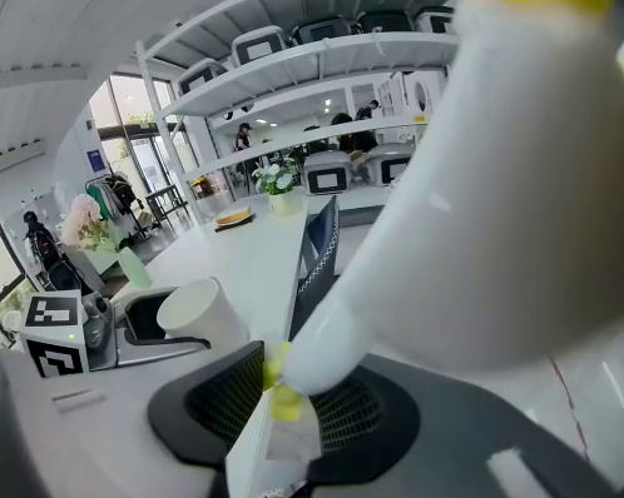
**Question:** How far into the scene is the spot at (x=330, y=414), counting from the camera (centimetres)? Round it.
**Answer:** Approximately 8 centimetres

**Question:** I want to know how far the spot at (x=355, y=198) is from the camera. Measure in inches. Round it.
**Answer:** Approximately 41 inches

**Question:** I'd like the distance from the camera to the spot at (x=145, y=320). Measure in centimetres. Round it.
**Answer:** Approximately 18 centimetres

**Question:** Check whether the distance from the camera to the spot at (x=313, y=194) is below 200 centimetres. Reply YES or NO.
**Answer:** YES

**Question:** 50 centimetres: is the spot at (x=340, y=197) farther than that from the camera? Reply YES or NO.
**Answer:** YES

